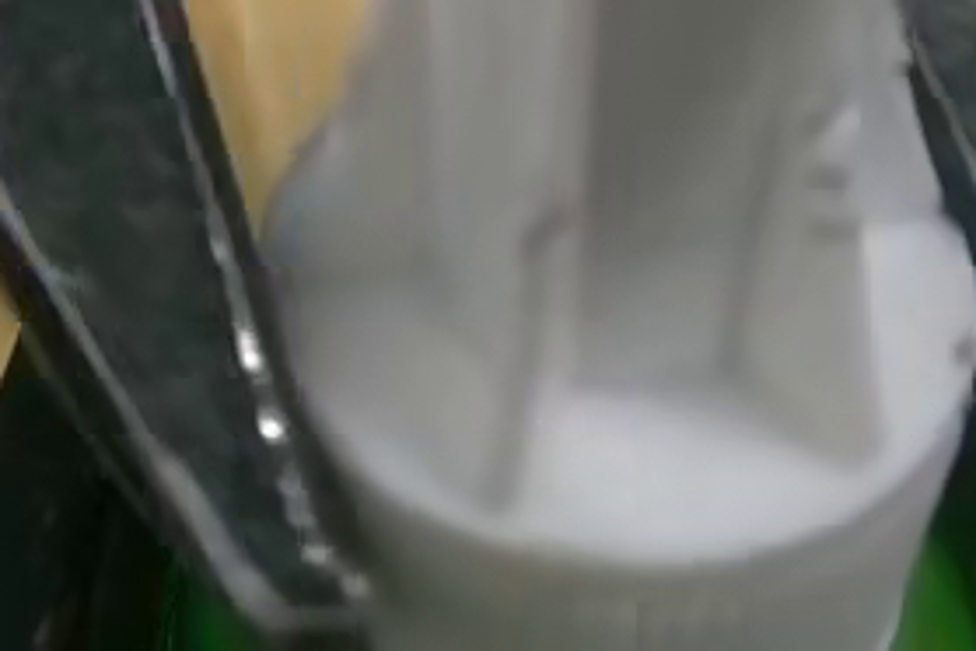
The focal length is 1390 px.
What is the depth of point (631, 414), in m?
0.056
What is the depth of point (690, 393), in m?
0.056
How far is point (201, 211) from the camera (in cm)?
6.4
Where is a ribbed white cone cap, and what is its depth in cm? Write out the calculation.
Location: (687, 425)
Opposite edges: (272, 230), (930, 164)
Span in the image = sqrt((930 - 272)^2 + (230 - 164)^2) = 661 px
Physical span ≈ 2.9 cm
Depth = focal length * physical span / span in the image = 1390 * 2.9 / 661 = 6.1 cm
